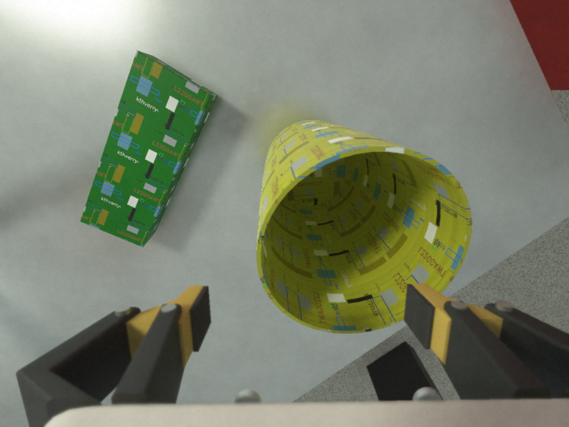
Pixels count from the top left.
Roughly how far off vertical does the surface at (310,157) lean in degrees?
0 degrees
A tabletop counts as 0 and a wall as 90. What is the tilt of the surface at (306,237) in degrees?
88 degrees
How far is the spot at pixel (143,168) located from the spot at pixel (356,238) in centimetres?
24.8 cm
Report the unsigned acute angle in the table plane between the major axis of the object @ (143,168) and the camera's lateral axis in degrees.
59 degrees
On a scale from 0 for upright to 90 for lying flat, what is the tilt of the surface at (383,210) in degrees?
2 degrees
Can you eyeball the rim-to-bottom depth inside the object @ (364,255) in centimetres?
21.3 cm
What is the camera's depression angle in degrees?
65 degrees
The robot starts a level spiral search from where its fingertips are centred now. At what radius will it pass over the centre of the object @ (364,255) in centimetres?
4.2 cm
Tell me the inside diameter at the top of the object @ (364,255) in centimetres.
12.4 cm
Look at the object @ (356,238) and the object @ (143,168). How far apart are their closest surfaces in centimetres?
8.1 cm
